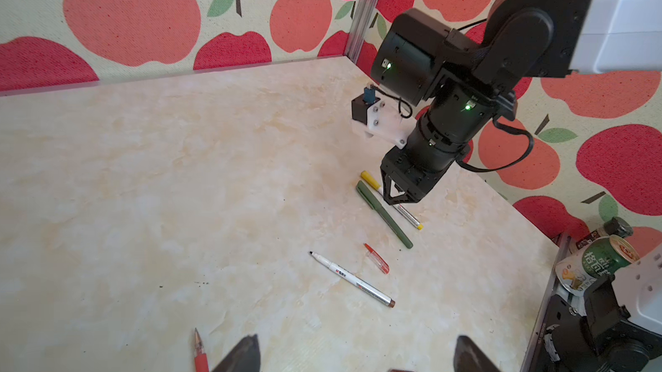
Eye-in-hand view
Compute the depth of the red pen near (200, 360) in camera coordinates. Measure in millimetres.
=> 272
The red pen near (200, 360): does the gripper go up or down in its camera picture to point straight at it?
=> down
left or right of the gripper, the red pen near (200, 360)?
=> left
